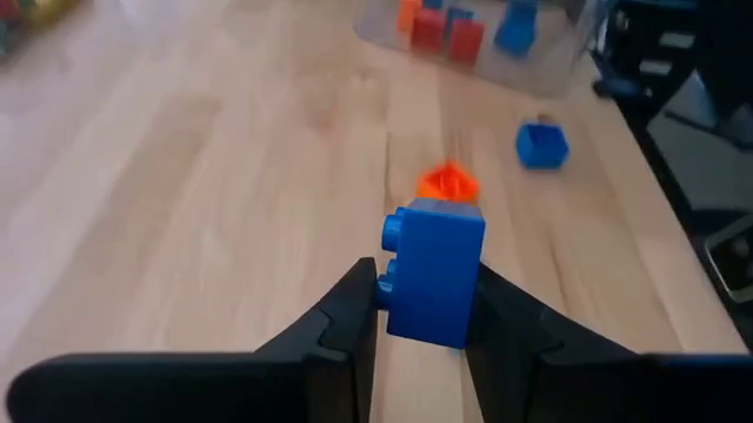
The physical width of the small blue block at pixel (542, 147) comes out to 3.8 centimeters.
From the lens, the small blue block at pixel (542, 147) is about 30.0 centimeters away.
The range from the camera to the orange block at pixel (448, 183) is 26.6 centimeters.
